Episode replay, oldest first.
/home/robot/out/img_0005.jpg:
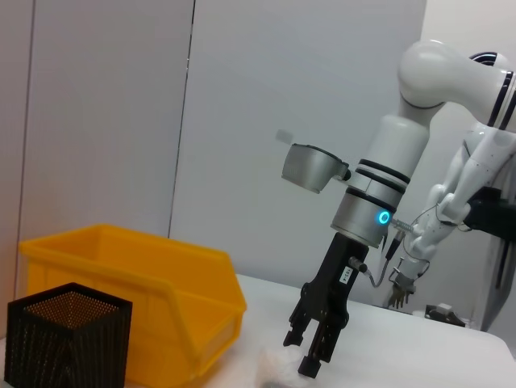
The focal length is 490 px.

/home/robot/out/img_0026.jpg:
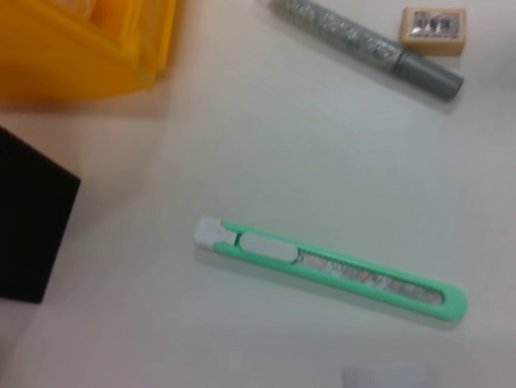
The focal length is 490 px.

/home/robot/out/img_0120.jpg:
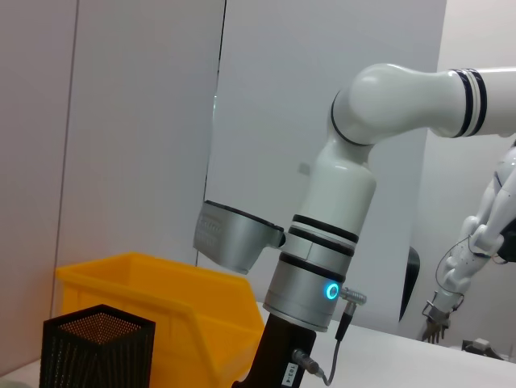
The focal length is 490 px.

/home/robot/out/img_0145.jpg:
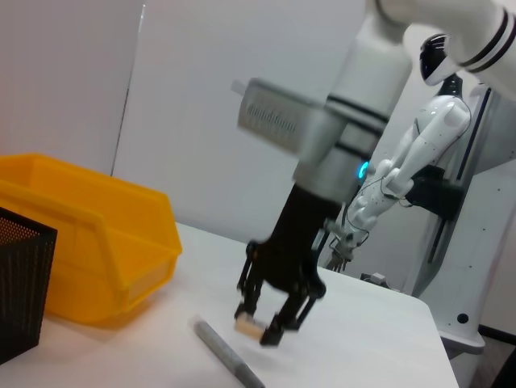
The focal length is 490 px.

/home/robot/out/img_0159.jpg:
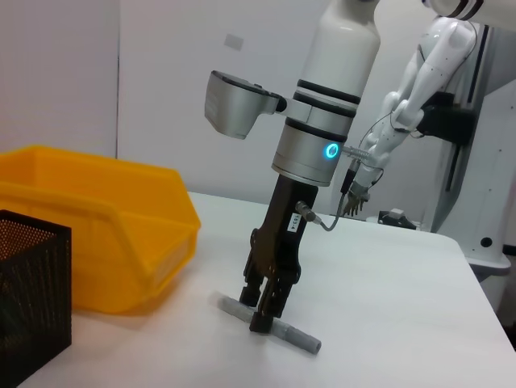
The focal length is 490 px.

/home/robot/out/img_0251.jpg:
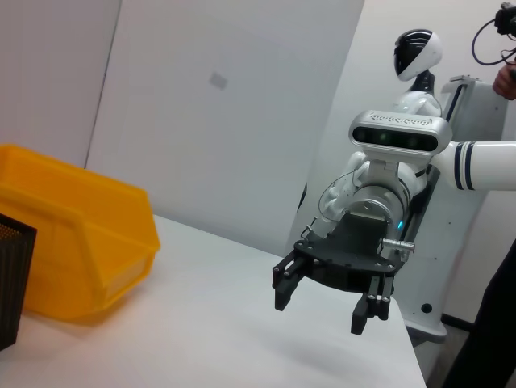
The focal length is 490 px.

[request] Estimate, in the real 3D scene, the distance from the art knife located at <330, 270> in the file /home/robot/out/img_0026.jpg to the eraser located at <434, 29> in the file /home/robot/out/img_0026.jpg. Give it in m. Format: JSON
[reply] {"value_m": 0.135}
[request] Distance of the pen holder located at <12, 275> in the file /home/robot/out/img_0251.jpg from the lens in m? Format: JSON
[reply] {"value_m": 0.397}
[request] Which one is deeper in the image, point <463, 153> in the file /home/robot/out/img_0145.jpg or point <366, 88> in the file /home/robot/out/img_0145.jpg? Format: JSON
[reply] {"value": "point <463, 153> in the file /home/robot/out/img_0145.jpg"}
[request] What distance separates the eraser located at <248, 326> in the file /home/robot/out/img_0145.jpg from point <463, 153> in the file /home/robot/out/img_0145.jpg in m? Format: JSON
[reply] {"value_m": 1.810}
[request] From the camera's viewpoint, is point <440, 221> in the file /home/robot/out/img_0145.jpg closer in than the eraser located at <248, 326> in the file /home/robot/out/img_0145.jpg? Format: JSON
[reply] {"value": false}
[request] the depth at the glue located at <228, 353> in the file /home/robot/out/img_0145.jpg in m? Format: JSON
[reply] {"value_m": 0.478}
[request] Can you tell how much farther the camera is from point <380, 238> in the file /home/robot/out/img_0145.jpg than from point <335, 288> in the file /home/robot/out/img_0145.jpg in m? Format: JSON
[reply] {"value_m": 1.796}
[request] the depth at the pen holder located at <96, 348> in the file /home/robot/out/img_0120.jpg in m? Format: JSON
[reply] {"value_m": 0.406}
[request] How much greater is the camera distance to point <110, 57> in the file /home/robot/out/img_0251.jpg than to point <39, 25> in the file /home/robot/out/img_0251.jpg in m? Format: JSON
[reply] {"value_m": 0.229}
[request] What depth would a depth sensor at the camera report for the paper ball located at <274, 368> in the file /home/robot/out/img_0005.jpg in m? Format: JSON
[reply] {"value_m": 0.520}
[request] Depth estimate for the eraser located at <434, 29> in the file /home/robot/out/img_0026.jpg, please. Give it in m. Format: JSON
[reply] {"value_m": 0.253}
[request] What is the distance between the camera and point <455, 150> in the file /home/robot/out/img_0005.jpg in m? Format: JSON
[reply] {"value_m": 2.434}
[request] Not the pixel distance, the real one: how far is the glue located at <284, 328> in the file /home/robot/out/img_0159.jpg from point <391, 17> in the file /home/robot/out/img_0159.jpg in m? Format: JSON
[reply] {"value_m": 2.229}
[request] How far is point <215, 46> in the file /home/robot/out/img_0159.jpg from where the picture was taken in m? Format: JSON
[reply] {"value_m": 0.830}
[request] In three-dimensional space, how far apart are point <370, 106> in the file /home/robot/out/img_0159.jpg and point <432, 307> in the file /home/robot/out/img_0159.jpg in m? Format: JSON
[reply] {"value_m": 2.056}
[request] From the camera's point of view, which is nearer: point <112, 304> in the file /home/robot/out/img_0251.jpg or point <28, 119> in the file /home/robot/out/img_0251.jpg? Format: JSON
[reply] {"value": "point <112, 304> in the file /home/robot/out/img_0251.jpg"}
